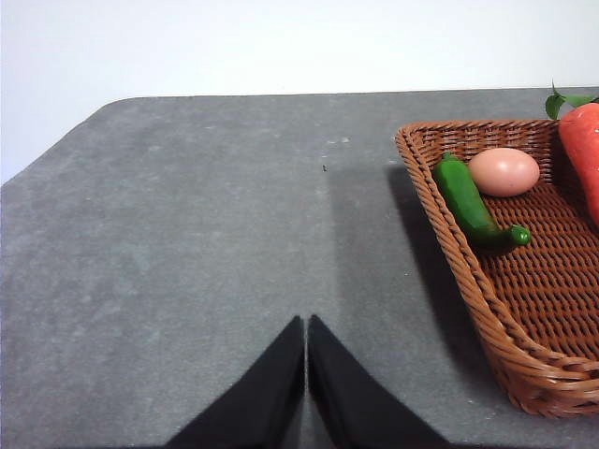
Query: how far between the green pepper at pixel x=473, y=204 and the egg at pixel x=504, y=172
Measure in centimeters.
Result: 6.1 centimeters
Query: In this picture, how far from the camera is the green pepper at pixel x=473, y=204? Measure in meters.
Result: 0.326 meters
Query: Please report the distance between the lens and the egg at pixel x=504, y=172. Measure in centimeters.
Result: 36.2 centimeters
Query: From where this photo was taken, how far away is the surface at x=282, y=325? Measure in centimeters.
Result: 27.8 centimeters
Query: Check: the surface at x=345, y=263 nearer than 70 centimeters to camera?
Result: Yes
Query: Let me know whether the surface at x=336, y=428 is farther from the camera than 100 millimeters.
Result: No
